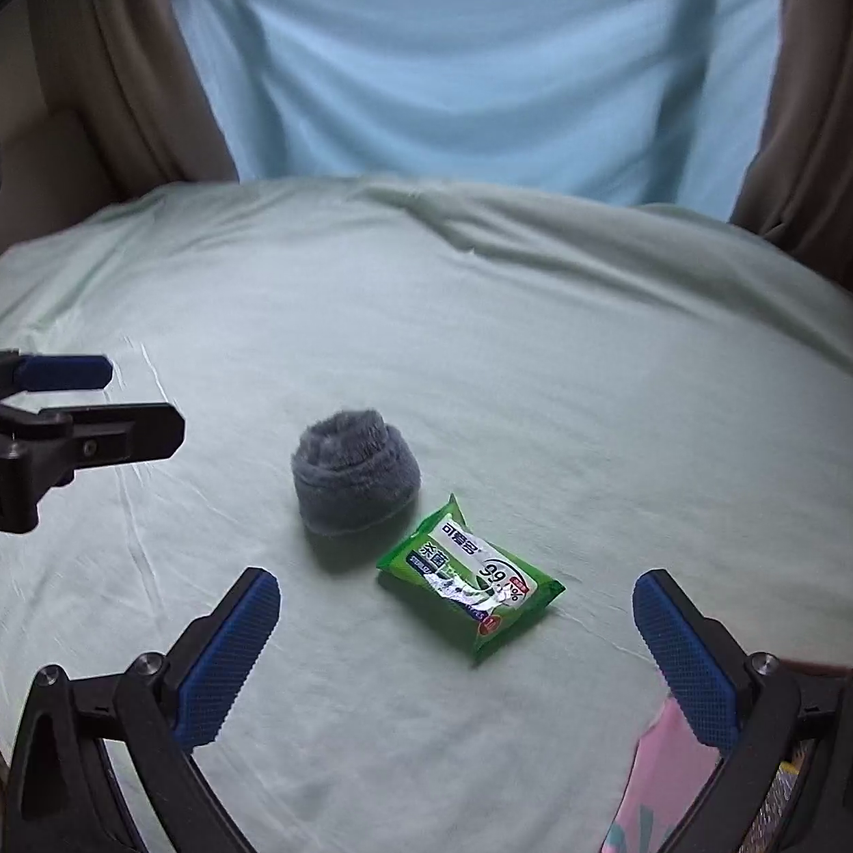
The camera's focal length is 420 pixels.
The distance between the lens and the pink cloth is 0.163 m.
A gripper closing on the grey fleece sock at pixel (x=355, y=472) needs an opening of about 0.082 m.
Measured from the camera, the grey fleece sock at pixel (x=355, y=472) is 0.257 m away.
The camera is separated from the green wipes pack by 0.245 m.
